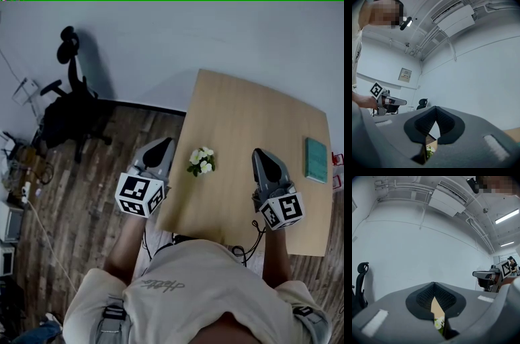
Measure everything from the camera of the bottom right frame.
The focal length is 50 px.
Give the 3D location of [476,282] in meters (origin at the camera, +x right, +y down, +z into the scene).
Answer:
(1.624, 0.902, 1.566)

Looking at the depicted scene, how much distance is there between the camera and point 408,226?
817 millimetres

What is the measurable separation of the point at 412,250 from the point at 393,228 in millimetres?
644

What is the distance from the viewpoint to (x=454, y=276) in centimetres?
112.0

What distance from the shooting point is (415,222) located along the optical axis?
87.9cm

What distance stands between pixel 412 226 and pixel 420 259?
0.711 metres

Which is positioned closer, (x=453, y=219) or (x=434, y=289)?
(x=434, y=289)

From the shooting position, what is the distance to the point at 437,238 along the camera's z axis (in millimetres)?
1059

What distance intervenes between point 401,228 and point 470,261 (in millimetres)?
2104

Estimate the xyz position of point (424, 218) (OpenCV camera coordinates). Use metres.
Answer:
(-0.279, -1.048, 0.994)

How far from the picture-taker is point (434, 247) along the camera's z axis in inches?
39.31

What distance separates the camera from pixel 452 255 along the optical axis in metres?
1.176

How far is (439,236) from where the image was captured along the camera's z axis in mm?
1090

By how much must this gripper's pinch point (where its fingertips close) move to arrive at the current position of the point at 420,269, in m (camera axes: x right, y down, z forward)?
(-0.277, 0.106, 0.715)

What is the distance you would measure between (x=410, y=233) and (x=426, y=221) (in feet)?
1.678

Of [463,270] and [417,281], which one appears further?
[463,270]

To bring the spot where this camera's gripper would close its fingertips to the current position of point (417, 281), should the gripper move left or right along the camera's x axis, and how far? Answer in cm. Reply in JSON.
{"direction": "left", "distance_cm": 31.1}

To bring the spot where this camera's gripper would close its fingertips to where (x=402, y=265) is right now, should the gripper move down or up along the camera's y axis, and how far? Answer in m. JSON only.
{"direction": "down", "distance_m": 0.045}

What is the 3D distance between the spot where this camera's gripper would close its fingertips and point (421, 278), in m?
0.795

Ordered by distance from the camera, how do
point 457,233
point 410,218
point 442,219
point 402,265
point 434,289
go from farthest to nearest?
point 457,233
point 442,219
point 410,218
point 402,265
point 434,289

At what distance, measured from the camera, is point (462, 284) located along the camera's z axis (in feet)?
4.000

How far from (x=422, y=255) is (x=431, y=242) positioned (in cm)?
35.5

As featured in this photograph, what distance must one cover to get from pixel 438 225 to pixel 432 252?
31.38 inches

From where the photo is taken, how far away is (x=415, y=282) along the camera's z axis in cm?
76.4

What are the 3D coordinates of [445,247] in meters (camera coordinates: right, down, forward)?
(0.233, -0.284, 1.118)

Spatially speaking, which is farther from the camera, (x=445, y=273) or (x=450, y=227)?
(x=450, y=227)

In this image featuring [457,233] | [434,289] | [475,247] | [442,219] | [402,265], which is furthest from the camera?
[475,247]
